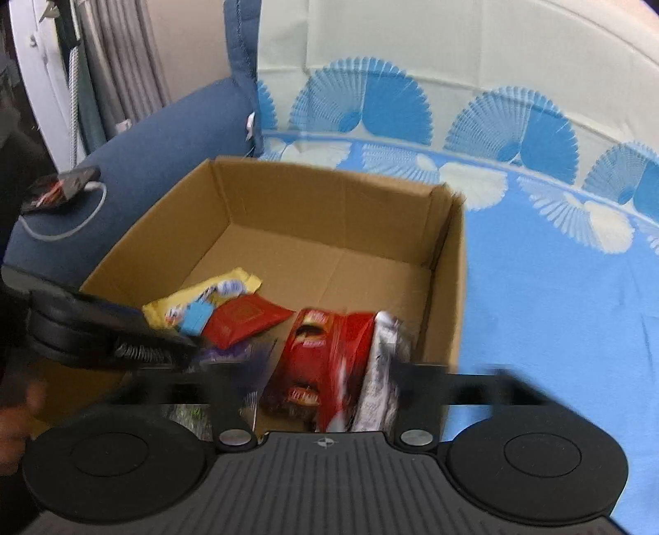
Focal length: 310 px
| farther one between the surface at x=397, y=56 and the surface at x=327, y=123 | The surface at x=327, y=123. |
| camera depth of the surface at x=489, y=232 | 392 millimetres. |
| distance the surface at x=327, y=123 to the surface at x=475, y=42 | 318 millimetres. |
| depth at the surface at x=227, y=47 | 469 millimetres. |
| deeper of the surface at x=79, y=190 and the surface at x=587, y=273 | The surface at x=587, y=273. |
| viewer distance to the surface at x=475, y=42 | 358 millimetres. |
